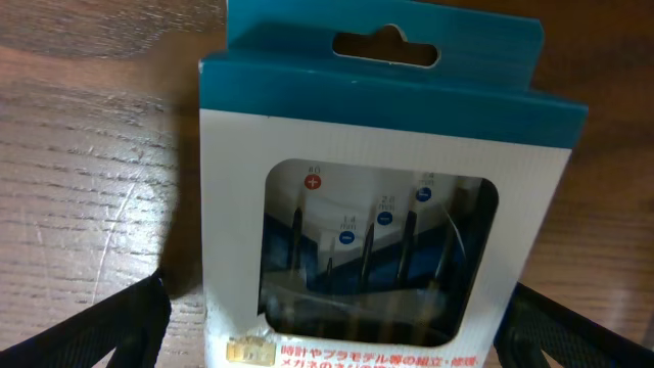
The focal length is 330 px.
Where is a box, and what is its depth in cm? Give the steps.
Location: (441, 136)
Opposite edges: (201, 184), (556, 184)
Size in the image = 556 - 201 = 355 px
True size ≈ 7.3 cm
Depth = focal length * true size / size in the image = 330 * 7.3 / 355 = 6.8 cm
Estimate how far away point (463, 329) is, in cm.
8.1
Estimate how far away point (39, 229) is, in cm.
9.2
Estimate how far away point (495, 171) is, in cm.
6.7
